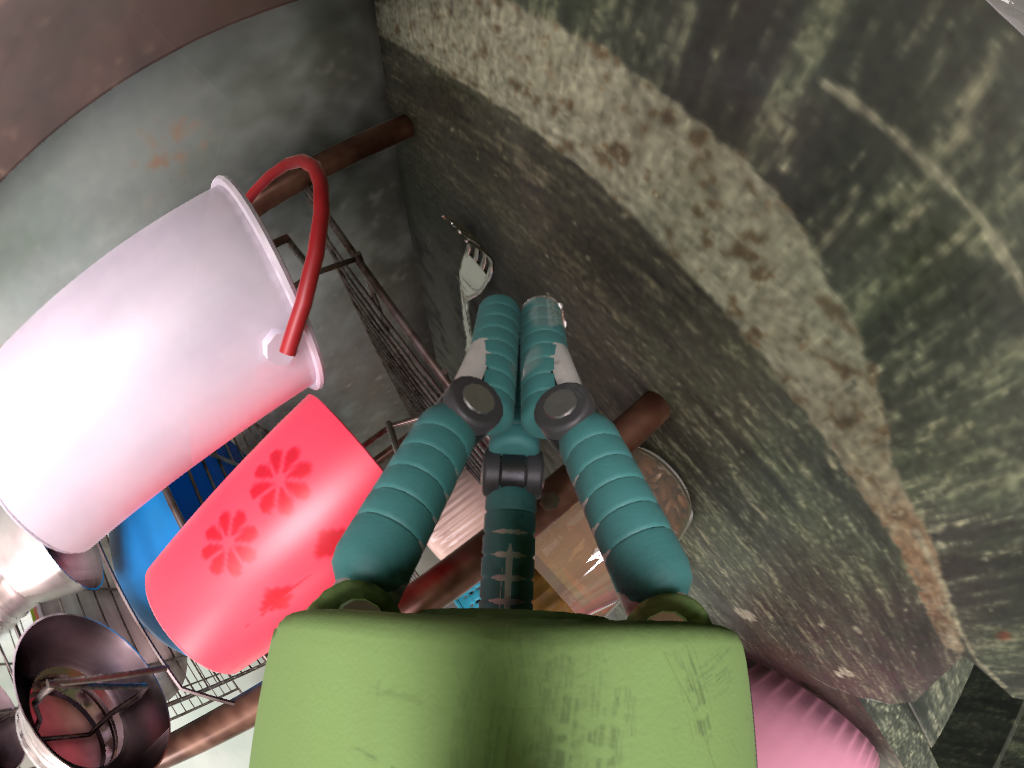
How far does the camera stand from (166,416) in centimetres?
7.9

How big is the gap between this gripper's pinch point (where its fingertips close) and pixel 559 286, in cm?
6.7

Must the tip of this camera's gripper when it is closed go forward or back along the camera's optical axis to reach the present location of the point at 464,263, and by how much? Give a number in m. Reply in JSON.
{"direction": "forward", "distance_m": 0.117}

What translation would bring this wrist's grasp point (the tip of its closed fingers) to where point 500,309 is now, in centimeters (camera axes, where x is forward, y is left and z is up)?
(-0.8, 0.6, 0.8)

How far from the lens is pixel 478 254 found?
233 millimetres

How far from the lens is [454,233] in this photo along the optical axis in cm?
24.5

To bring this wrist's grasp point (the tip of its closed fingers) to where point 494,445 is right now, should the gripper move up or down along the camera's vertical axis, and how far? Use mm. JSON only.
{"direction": "down", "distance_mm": 30}

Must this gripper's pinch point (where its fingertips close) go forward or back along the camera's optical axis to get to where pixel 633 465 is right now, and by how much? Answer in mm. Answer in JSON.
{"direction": "back", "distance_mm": 52}

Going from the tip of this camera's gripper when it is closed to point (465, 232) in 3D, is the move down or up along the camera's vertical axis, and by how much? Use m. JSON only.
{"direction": "up", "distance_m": 0.065}

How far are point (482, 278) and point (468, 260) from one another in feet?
0.049

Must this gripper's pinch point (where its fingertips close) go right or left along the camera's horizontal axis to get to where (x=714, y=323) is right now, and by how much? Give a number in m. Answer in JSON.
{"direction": "right", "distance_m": 0.063}

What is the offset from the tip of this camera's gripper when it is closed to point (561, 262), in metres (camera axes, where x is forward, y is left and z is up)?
(0.043, -0.019, 0.039)

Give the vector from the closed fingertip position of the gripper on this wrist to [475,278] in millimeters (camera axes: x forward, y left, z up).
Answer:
(117, 25, 51)

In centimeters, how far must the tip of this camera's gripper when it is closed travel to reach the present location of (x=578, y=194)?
5.8

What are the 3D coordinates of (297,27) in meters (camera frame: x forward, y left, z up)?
(0.126, 0.103, 0.172)

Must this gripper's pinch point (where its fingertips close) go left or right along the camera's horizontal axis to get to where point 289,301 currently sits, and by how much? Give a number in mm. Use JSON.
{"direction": "left", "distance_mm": 60}

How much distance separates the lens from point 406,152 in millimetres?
225

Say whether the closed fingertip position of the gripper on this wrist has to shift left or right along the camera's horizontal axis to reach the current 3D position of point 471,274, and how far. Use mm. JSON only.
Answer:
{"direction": "left", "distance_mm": 27}

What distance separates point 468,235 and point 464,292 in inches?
2.60
